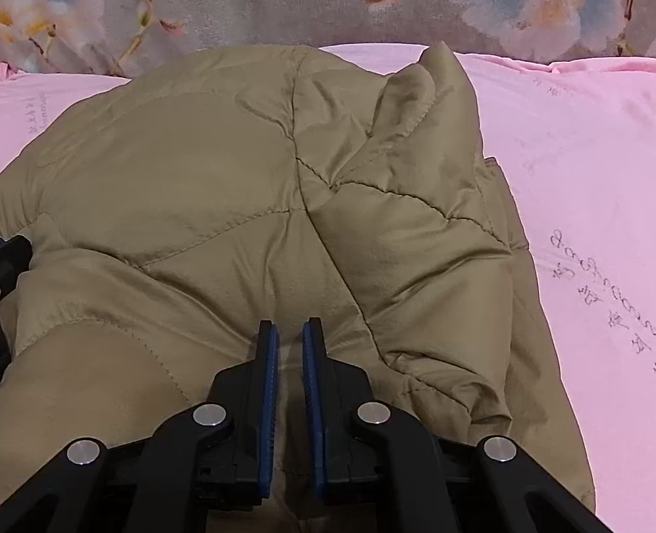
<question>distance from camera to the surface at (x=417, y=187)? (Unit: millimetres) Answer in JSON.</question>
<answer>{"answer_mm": 128}</answer>
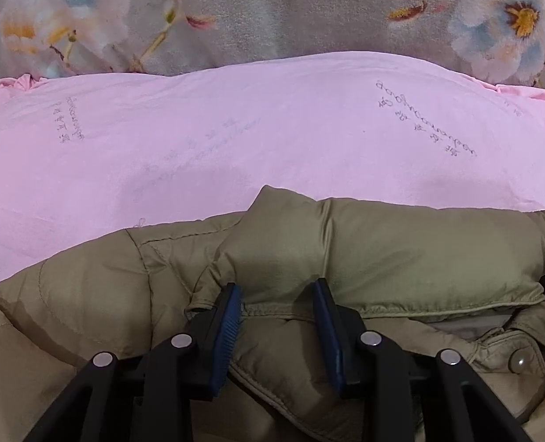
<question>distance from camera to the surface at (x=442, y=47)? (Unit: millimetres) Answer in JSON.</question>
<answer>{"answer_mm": 256}</answer>
